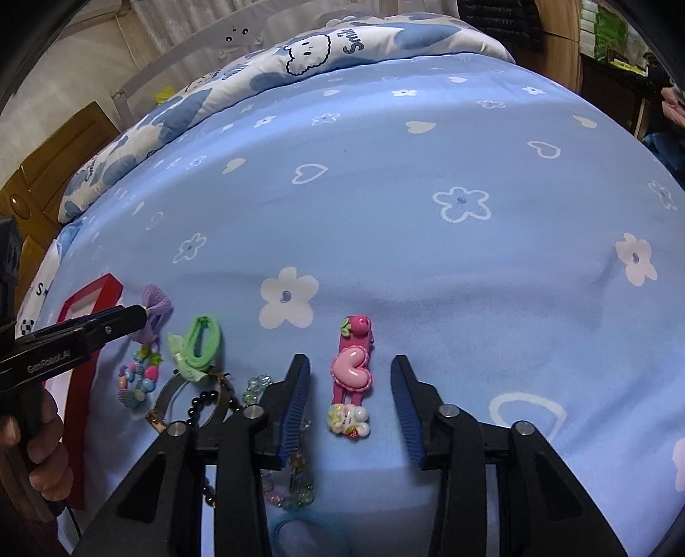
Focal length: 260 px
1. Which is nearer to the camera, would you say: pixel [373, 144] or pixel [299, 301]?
Pixel [299, 301].
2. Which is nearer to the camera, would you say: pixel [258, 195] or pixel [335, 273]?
Pixel [335, 273].
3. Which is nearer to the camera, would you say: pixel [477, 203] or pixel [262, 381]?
Pixel [262, 381].
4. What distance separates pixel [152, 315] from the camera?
17.1 cm.
